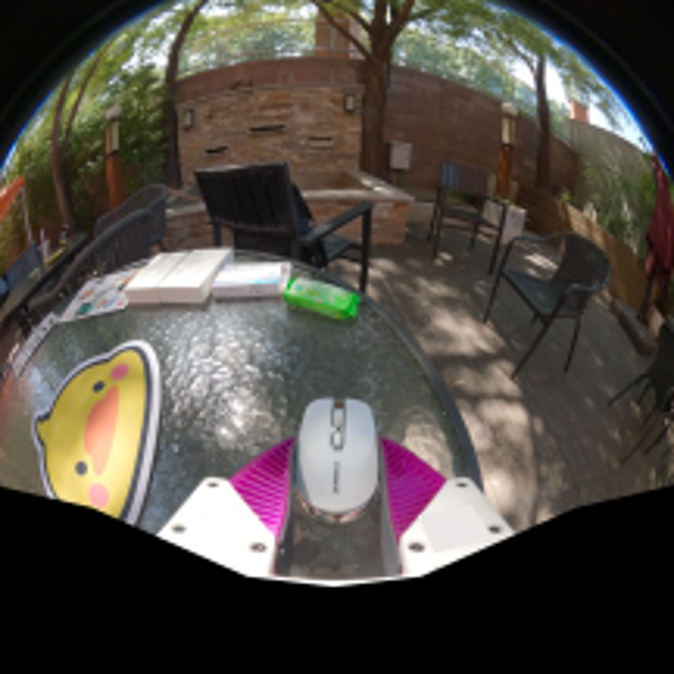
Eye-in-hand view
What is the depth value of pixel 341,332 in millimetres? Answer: 300 millimeters.
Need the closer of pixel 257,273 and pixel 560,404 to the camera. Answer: Pixel 257,273.
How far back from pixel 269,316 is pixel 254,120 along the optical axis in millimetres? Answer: 2323 millimeters.
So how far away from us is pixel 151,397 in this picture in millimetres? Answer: 216 millimeters.
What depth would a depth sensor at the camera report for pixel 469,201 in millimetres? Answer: 3397 millimeters.
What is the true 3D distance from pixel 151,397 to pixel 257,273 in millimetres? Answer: 218 millimeters.
